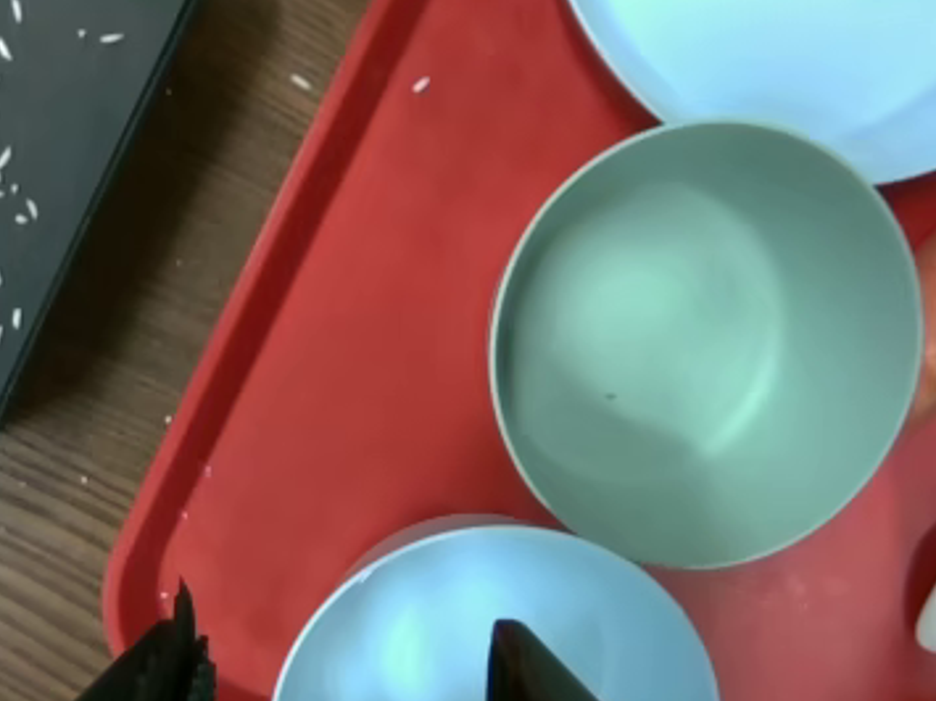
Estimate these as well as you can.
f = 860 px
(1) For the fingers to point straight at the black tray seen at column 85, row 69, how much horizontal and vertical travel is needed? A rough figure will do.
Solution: Left: 3 inches, up: 2 inches
